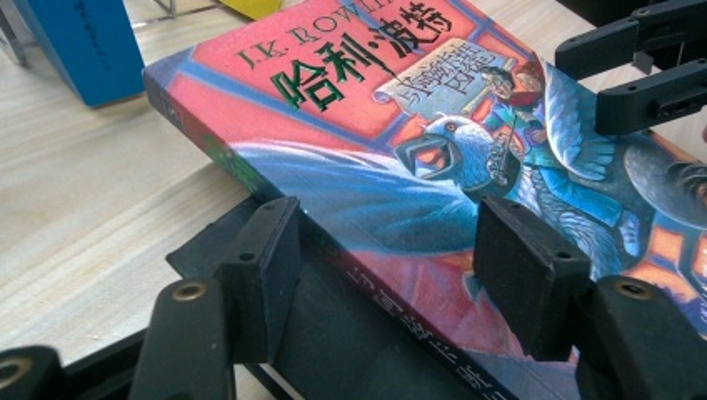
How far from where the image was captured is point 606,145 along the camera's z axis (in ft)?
0.536

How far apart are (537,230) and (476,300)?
0.026m

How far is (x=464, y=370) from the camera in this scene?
3.45 inches

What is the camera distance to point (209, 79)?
4.25 inches

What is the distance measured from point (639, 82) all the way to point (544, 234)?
0.127 meters

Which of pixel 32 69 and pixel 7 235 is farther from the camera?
pixel 32 69

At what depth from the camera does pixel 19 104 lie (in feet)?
0.504

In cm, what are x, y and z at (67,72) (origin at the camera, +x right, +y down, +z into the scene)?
(-11.4, -5.1, 14.3)

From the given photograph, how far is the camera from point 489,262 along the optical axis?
8.6cm

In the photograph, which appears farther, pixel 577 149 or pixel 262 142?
pixel 577 149

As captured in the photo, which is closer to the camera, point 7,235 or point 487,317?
point 487,317

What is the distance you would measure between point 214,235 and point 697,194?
7.80 inches

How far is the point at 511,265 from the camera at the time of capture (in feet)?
0.252

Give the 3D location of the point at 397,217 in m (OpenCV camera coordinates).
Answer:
(0.012, 0.005, 0.098)

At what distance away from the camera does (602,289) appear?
60 millimetres

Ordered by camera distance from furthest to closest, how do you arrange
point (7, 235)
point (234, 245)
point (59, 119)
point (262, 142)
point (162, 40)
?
point (162, 40) → point (59, 119) → point (7, 235) → point (262, 142) → point (234, 245)

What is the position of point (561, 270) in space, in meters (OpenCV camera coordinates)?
(0.037, 0.012, 0.064)

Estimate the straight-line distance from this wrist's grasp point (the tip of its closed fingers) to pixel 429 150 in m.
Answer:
0.035

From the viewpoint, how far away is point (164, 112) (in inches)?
4.51

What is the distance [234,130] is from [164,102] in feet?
0.090

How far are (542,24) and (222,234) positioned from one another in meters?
0.410

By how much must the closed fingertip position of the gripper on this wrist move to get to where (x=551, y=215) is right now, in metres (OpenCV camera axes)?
(0.057, -0.002, 0.007)

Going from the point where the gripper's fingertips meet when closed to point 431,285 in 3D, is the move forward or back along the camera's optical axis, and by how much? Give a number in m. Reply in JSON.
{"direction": "back", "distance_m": 0.024}

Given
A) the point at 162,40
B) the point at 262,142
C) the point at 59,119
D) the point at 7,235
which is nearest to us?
the point at 262,142

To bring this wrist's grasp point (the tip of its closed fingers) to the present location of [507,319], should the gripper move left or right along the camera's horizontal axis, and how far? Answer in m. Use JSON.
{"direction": "right", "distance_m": 0.024}

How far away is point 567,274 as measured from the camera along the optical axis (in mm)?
64
